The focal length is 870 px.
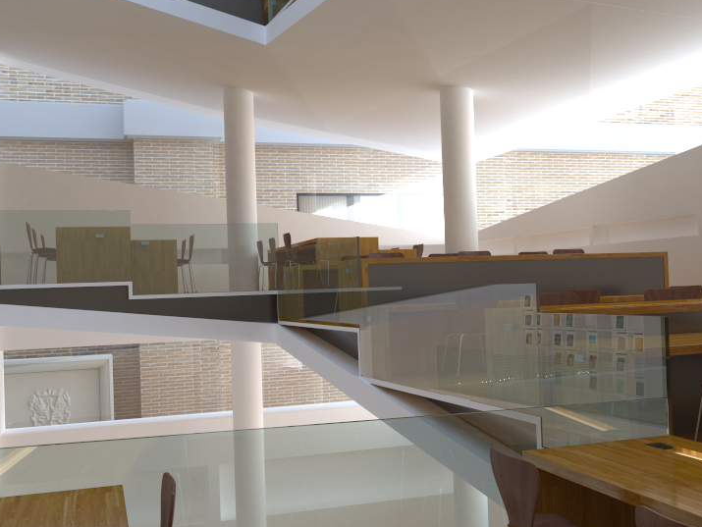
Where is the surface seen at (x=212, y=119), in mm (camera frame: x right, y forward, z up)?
(-2278, 14585, 2384)

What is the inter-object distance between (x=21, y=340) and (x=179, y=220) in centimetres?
296

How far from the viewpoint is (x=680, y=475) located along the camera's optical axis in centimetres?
310

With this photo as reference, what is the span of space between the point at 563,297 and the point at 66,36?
26.8 ft

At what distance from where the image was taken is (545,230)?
1242 cm

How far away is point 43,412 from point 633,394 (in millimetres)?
11469

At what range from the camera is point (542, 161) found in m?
12.7

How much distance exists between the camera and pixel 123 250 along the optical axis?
9.56m

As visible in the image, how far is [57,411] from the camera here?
45.2ft

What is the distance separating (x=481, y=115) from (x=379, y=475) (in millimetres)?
9430

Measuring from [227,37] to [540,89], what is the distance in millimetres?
3855

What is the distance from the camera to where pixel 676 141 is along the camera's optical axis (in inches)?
381

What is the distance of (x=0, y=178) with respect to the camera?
13.4 m

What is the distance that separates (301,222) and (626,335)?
10.8 m

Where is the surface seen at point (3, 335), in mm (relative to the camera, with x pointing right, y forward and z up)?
(-5181, 13383, -1073)

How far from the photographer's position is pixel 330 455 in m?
3.60

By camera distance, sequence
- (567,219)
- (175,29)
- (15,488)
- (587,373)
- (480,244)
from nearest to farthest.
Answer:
(15,488), (587,373), (175,29), (567,219), (480,244)

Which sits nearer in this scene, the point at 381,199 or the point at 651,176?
the point at 651,176

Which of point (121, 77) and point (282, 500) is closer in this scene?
point (282, 500)

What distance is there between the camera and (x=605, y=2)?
753 cm

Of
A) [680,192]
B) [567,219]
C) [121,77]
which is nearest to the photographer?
[680,192]

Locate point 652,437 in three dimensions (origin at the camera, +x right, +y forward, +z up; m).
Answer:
(1.37, 3.86, -0.79)

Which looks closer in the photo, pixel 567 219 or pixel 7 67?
pixel 567 219
